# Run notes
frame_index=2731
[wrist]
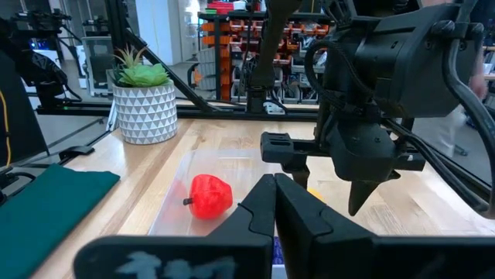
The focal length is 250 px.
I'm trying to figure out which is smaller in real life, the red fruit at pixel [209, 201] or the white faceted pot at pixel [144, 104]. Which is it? red fruit
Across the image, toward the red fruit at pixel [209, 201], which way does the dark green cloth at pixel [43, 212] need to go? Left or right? right
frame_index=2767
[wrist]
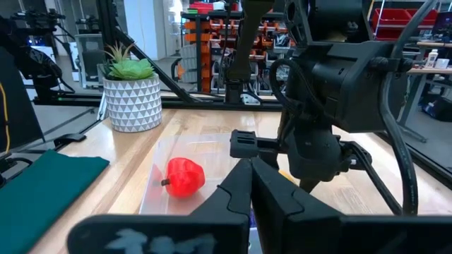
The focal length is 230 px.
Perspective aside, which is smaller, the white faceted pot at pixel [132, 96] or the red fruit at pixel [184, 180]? red fruit
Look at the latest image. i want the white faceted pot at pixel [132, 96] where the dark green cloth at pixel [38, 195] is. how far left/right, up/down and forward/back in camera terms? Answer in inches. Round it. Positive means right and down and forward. -2, +7, -8
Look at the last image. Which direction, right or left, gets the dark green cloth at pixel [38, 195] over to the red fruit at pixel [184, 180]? right
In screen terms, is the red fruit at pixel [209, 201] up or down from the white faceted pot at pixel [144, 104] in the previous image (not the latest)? down
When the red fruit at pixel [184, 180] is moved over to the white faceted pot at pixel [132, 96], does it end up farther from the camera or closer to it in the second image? farther
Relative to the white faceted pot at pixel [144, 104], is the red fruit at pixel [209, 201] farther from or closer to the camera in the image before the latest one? closer
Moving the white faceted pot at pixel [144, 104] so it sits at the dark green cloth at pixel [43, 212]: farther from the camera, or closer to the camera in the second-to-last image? closer
